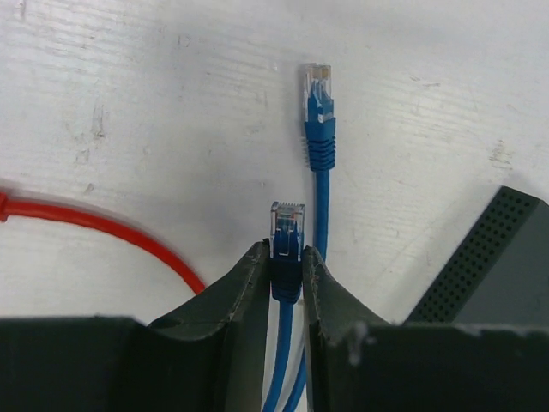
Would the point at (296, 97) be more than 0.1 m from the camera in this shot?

yes

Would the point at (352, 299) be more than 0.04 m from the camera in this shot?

yes

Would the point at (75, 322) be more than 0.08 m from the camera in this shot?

no

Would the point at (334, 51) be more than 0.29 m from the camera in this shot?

no

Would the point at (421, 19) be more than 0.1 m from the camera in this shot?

yes

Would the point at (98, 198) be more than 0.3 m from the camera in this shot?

no

